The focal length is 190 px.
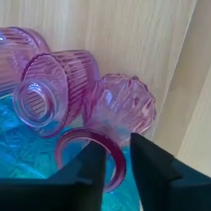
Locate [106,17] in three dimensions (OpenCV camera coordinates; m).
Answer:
(0.001, -0.081, 0.176)

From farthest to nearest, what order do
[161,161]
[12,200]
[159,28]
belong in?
[159,28], [161,161], [12,200]

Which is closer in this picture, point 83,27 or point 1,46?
point 1,46

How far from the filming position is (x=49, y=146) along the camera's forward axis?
154 mm

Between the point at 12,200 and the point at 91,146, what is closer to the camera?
the point at 12,200

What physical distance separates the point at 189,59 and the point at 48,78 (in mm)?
153

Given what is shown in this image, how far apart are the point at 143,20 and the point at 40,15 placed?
10.4 centimetres

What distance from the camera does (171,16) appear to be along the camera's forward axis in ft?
0.53

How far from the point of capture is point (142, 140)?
0.09 metres

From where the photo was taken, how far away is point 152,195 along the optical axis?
72 mm

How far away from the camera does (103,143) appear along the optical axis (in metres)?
0.09

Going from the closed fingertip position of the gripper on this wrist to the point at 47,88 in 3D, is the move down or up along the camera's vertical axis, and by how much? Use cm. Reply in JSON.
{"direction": "up", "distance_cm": 3.2}

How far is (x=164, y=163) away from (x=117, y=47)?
136 mm

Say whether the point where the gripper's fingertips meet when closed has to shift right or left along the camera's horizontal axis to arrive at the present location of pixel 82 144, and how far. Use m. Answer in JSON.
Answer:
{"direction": "left", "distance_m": 0.020}

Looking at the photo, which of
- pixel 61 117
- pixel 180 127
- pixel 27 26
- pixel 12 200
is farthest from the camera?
pixel 180 127

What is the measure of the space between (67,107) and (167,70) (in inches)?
4.00

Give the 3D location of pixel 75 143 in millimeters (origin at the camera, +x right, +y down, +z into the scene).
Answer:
(-17, 22, 109)

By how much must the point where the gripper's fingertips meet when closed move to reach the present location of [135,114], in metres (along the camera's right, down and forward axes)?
(0.015, -0.014, 0.028)

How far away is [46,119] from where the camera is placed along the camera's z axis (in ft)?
0.41

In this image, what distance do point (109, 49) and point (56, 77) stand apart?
0.243ft

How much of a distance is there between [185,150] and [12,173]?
0.20 m

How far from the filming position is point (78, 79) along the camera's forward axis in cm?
14.7

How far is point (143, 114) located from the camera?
14.3 cm

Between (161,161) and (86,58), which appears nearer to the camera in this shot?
(161,161)

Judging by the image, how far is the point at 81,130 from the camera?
0.350ft

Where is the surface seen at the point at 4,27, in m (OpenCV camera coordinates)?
(-0.112, -0.086, 0.205)

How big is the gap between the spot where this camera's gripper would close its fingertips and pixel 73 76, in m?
0.06
